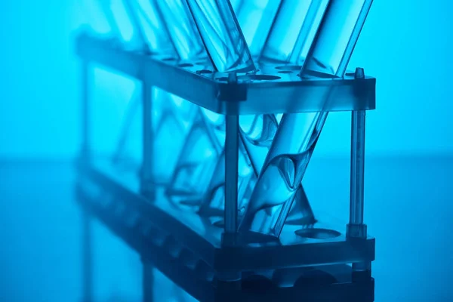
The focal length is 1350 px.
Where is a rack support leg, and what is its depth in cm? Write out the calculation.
Position in the image: (231, 198)
Edges: (228, 288), (232, 116)
Span in pixels = √((232 - 228)² + (288 - 116)²) = 172 px
Physical span ≈ 7.1 cm
Distance from the camera = focal length · physical span / span in pixels = 1350 · 7.1 / 172 = 55.7 cm
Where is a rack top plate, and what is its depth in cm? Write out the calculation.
Position in the image: (239, 88)
Edges: (76, 52), (375, 104)
Span in pixels = √((375 - 76)² + (104 - 52)²) = 303 px
Physical span ≈ 12.7 cm
Distance from the camera = focal length · physical span / span in pixels = 1350 · 12.7 / 303 = 56.6 cm
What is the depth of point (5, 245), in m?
0.63
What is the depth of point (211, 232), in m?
0.58
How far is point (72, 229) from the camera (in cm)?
66.0
